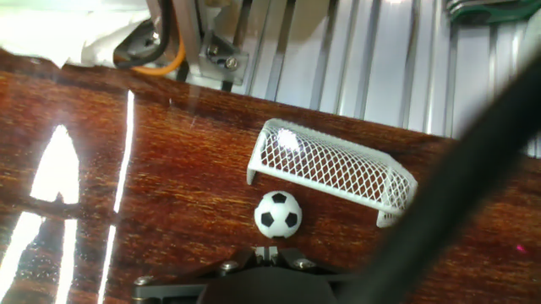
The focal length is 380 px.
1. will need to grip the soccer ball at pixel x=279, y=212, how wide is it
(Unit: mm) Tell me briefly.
Measured across, the soccer ball at pixel x=279, y=212 comes to 34 millimetres.
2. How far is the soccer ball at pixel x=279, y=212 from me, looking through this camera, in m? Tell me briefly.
The estimated depth of the soccer ball at pixel x=279, y=212 from the camera is 0.269 metres.
